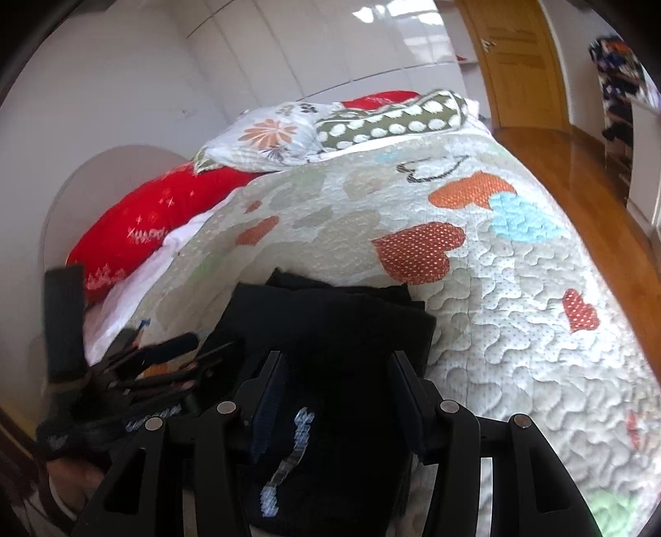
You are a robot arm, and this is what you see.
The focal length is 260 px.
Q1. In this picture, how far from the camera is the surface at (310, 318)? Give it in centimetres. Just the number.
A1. 17.4

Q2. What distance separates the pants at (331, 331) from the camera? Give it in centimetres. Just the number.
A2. 15.9

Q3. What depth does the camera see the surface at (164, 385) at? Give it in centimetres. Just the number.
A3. 12.0

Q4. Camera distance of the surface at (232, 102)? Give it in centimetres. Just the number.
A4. 199.2

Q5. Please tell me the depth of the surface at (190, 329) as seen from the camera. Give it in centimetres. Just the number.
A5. 30.1

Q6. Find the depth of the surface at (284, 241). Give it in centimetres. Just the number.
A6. 36.9

